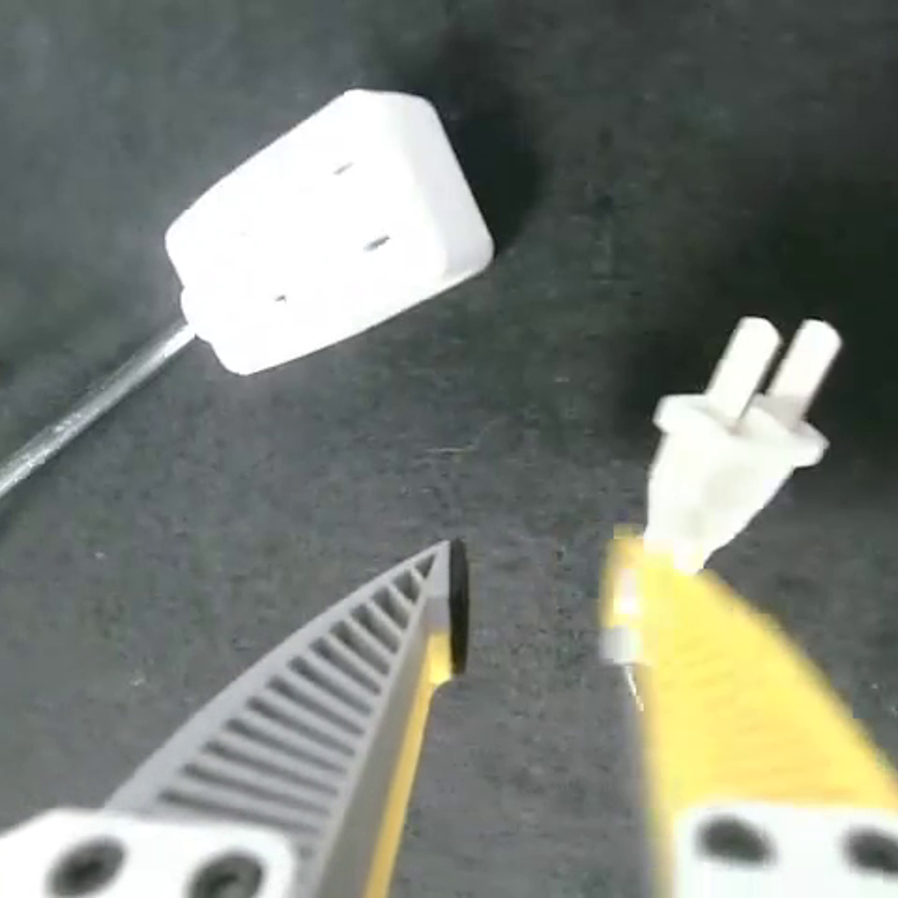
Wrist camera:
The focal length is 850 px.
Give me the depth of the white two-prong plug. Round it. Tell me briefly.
Approximately 13 cm.
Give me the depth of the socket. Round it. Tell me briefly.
Approximately 14 cm.
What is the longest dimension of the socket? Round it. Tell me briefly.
Somewhere around 6 cm.
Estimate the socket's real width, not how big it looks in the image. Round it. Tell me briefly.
3 cm
